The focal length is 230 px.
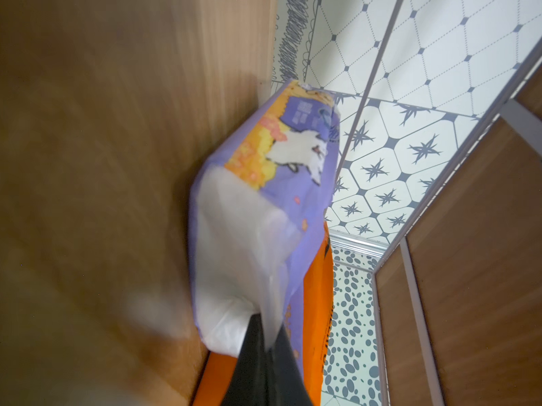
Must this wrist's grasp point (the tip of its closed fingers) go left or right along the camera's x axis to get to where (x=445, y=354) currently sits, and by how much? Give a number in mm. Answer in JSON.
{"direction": "right", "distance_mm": 120}

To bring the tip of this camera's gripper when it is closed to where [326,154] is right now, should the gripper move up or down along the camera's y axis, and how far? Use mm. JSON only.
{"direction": "up", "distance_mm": 68}

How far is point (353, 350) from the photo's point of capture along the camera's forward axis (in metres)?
0.53

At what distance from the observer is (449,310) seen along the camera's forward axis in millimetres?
165

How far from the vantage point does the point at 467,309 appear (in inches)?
5.89

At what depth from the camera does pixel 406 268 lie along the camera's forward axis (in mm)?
224

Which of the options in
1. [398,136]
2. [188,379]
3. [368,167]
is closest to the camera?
[188,379]

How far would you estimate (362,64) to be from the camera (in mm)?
324

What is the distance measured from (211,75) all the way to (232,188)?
3.7 centimetres

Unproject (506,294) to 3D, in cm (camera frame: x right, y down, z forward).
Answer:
(12.7, 4.6, 12.8)

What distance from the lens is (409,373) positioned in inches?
7.50

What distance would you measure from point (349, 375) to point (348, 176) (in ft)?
1.32

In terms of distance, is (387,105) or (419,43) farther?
(387,105)

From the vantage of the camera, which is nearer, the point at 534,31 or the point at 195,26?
the point at 195,26

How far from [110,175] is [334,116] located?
0.10m

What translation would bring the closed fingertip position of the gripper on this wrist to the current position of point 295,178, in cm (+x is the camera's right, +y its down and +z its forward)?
(1.2, -5.7, -1.1)

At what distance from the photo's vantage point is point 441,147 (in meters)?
0.39

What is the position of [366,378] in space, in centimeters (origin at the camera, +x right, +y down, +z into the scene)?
(20.4, 35.3, 50.4)

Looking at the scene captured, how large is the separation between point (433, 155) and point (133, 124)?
0.48 metres

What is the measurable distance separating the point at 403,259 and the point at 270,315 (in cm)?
20.6

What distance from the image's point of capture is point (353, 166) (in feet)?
1.54

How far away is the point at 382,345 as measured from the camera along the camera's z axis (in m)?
0.24

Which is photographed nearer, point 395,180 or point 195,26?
point 195,26

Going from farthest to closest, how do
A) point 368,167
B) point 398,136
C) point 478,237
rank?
1. point 368,167
2. point 398,136
3. point 478,237

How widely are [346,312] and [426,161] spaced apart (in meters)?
0.37

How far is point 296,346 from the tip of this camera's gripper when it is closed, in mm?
27

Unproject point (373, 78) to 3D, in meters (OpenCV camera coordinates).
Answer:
(0.149, -0.171, 0.334)
